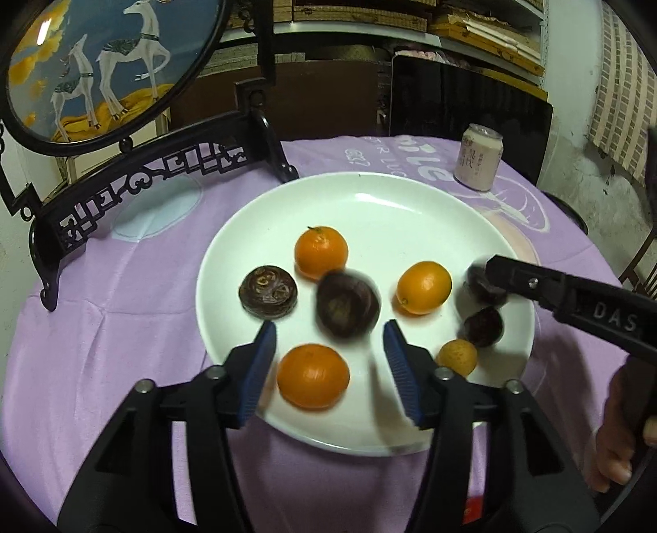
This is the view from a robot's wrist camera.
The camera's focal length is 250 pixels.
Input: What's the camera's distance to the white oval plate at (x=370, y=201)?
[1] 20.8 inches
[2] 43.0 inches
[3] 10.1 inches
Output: 3
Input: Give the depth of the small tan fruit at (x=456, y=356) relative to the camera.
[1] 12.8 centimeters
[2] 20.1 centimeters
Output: 1
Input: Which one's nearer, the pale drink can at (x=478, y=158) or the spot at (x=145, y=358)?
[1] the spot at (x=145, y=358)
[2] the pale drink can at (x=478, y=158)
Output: 1
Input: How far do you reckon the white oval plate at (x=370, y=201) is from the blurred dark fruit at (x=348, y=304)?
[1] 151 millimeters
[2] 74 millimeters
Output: 1
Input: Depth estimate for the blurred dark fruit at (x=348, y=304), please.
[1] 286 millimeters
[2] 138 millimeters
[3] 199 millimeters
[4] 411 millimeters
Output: 2
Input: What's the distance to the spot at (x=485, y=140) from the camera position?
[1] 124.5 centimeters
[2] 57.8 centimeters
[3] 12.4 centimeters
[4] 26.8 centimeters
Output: 4
